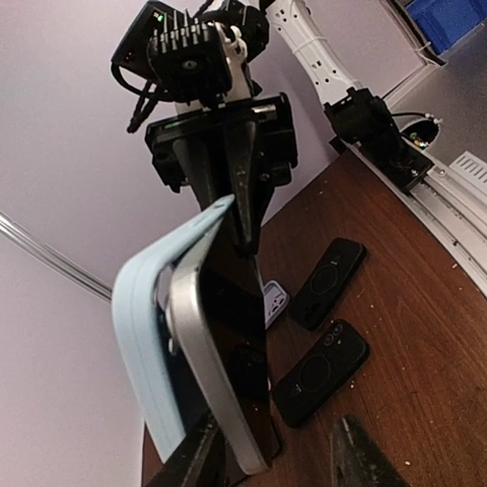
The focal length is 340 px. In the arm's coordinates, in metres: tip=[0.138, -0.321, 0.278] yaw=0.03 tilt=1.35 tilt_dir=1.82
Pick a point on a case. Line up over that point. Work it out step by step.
Case: pixel (139, 336)
Where the gripper would land: (279, 431)
Offset right in the picture: about 0.003 m
Offset up in the picture: about 0.008 m
Picture right, in the arm's axes = (cos(yaw), sin(yaw)) = (cos(0.03), sin(0.03)) = (1.000, 0.030)
Picture up, in the arm's axes = (-sin(yaw), cos(yaw)) = (-0.030, 1.000)
Move = offset right * picture right + offset up * picture up = 0.003 * (1.000, 0.030) + 0.008 * (-0.030, 1.000) = (0.003, 0.008) m
Goal = tip + move = (0.138, -0.321) + (0.003, 0.008) = (0.141, -0.313) m
Distance to move = sqrt(0.003^2 + 0.008^2) = 0.009 m
Lined up to begin with (within 0.02 m)? 0.009 < 0.02, so yes
